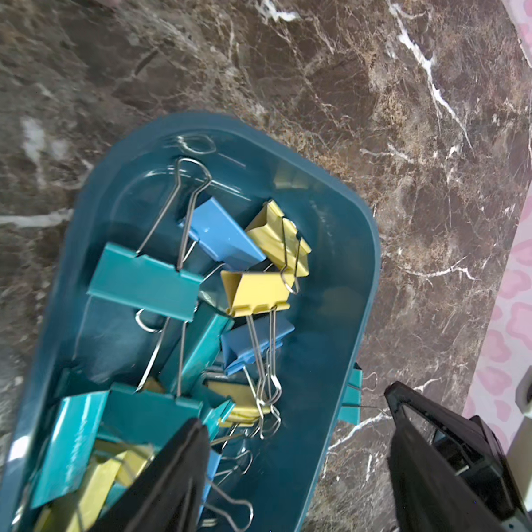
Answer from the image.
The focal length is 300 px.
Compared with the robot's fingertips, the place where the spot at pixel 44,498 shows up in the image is lower.
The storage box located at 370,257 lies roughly 4.7 in from the fingertips.
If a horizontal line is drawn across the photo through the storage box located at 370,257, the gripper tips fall below it.
